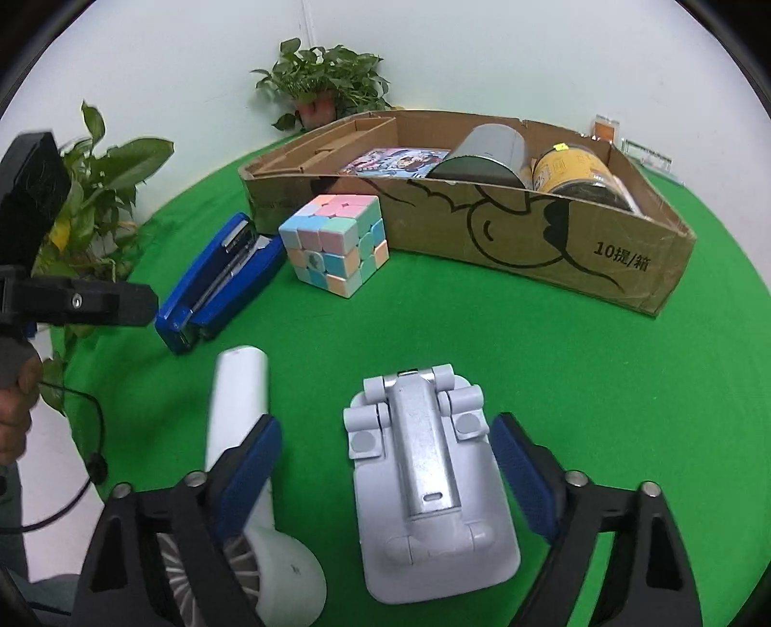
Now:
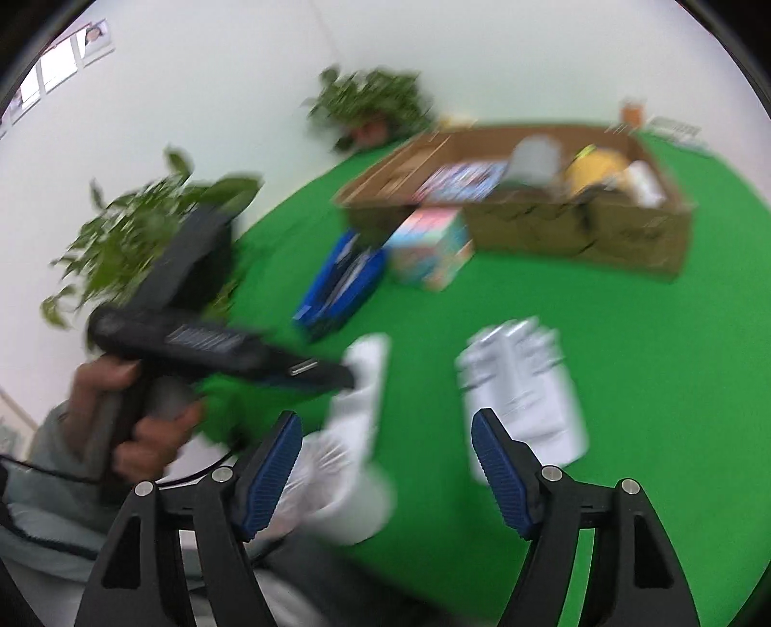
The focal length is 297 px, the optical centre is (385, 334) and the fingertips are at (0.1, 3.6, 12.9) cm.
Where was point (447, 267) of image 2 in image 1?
[360, 265]
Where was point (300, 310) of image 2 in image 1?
[169, 305]
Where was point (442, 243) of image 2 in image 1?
[355, 231]
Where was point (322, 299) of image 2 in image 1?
[197, 294]
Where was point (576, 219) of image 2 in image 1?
[548, 220]
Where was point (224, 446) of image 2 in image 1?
[85, 470]
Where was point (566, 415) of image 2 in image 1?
[497, 519]
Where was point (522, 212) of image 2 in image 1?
[474, 202]
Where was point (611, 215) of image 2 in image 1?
[598, 222]
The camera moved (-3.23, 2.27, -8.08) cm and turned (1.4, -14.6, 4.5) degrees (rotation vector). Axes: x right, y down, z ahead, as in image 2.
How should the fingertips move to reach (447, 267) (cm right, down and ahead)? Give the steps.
Match in image 1: (360, 265)
Lens distortion: too large to triangulate
Depth by eye: about 30.6 cm
Right of the camera: about 6.7 cm
Down from the camera: about -7.1 cm
From the fingertips = (right, down, depth) - fingertips = (6.7, -7.1, 30.6) - (0.1, 3.6, 12.9) = (6.6, -10.7, 17.7) cm
Is that point where the fingertips would close? no
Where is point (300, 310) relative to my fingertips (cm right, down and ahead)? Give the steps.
Match in image 1: (169, 305)
Lens distortion: too large to triangulate
Depth by eye: about 30.8 cm
Right of the camera: about -9.1 cm
Down from the camera: about -2.6 cm
From the fingertips = (right, down, depth) - fingertips = (-9.1, -2.6, 30.8) - (0.1, 3.6, 12.9) = (-9.2, -6.2, 17.9) cm
Is that point where the fingertips would close? no
